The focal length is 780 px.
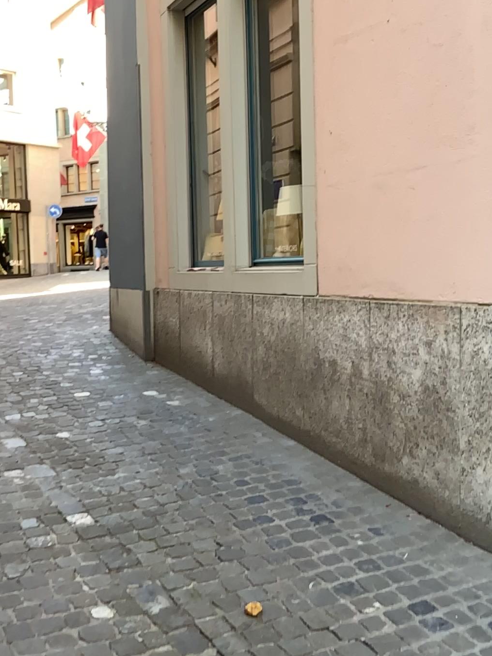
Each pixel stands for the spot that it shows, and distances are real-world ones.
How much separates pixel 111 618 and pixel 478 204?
6.77 feet

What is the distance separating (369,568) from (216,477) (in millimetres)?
1105

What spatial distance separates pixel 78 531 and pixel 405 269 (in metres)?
1.83

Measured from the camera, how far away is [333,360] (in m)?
4.08

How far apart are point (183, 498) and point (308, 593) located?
38.1 inches

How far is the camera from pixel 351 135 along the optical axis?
12.7ft

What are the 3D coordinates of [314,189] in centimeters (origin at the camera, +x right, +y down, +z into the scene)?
(37, -75, 418)

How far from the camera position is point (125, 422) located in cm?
476

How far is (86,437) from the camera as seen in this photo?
4444 millimetres

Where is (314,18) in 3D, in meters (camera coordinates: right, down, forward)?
(0.37, -1.64, 4.06)

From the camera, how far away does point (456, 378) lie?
3249mm

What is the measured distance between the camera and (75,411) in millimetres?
4939

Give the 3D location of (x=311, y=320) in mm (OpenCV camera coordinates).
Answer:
(357, -41, 4267)

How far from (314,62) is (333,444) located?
6.64ft

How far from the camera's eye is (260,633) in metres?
2.54

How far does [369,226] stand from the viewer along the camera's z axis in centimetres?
378

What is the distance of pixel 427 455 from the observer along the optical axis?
3.42 meters
